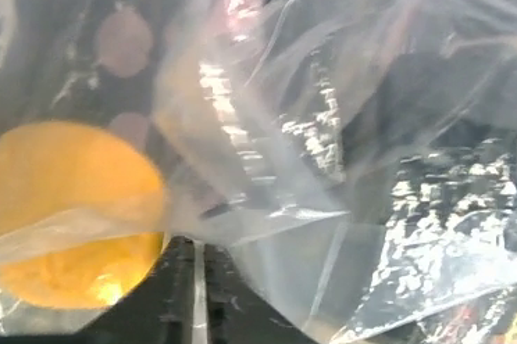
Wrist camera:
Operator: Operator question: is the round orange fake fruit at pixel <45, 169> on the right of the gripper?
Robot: no
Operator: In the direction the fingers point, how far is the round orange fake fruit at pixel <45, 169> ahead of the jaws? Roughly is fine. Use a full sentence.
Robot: To be level with the round orange fake fruit at pixel <45, 169>, the gripper must still advance 3 cm.
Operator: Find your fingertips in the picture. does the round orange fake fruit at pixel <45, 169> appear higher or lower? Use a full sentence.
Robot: The round orange fake fruit at pixel <45, 169> is higher in the picture.
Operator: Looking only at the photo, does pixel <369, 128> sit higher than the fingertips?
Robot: Yes.
